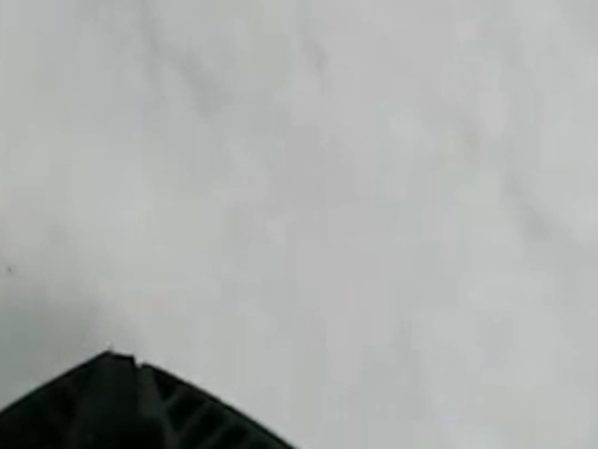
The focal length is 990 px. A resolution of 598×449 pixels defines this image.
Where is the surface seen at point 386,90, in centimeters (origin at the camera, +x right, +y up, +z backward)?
(1.4, 2.2, -16.5)

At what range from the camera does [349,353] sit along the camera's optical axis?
0.520 feet

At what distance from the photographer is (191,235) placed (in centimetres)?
15.5

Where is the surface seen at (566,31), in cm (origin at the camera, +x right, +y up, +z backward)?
(4.4, 3.2, -17.6)

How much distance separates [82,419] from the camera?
4.54 inches

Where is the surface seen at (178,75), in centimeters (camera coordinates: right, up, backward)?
(-1.9, 2.4, -15.7)

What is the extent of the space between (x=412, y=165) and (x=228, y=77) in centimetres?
3.3

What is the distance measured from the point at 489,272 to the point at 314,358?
0.032 m

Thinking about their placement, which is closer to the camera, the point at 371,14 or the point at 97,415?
the point at 97,415

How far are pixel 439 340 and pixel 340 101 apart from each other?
0.041 m

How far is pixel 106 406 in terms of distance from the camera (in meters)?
0.119

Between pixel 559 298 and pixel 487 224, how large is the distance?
1.6 centimetres

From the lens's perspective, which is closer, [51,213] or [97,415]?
[97,415]

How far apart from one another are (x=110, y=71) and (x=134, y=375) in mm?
51

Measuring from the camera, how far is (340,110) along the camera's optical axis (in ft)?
0.534

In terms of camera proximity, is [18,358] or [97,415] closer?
[97,415]

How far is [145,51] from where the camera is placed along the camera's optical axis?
0.511 ft

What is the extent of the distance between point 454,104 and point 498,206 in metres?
0.018

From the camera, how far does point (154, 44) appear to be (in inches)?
6.15

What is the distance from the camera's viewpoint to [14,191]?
0.151m

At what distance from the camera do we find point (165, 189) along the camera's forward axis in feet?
0.507
